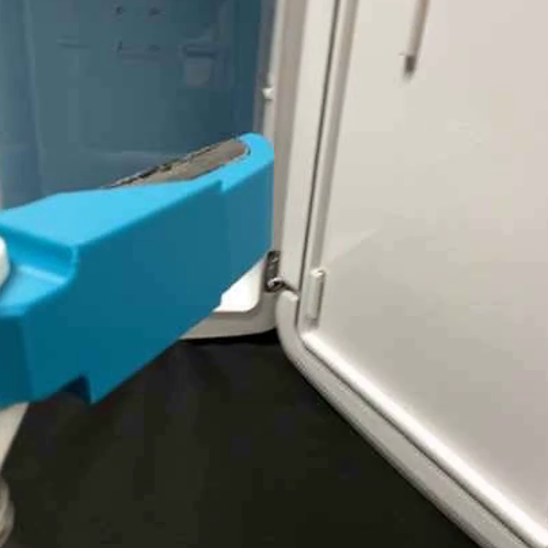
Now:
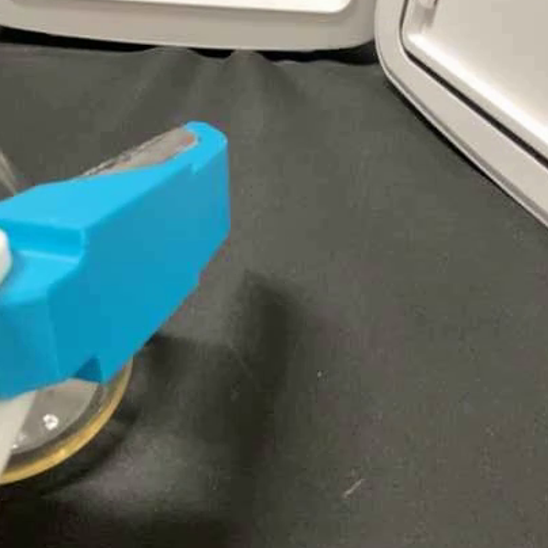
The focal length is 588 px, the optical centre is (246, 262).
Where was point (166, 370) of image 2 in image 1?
out of view
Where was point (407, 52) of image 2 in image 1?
[303, 344]
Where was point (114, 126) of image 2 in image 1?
[72, 419]
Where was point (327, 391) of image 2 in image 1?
out of view
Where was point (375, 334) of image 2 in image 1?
out of view
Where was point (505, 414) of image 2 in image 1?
out of view
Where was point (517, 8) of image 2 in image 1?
[371, 329]
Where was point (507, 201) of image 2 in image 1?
[390, 466]
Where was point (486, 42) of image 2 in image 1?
[355, 347]
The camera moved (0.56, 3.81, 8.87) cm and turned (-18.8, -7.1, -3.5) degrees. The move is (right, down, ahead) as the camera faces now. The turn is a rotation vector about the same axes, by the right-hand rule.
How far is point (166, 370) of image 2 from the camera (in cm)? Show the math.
In image 1: out of view, so can't triangulate
Depth ≈ 21.1 cm
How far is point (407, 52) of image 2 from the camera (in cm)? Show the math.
In image 1: (303, 344)
Lens distortion: small
Corrected for the turn = (303, 344) rotated by (18.8, 7.1, 3.5) degrees = (380, 155)
Parallax in y = 155 - 52 = 103 px
Pixels from centre = 155 - 262 = -107 px
Depth = (focal length · move down - pixels from centre · move ahead) / parallax = (588 · 3.81 - (-107) · 8.87) / 103 = (2240.28 - (-949.09)) / 103 = 3189.37 / 103 = 31.0 cm
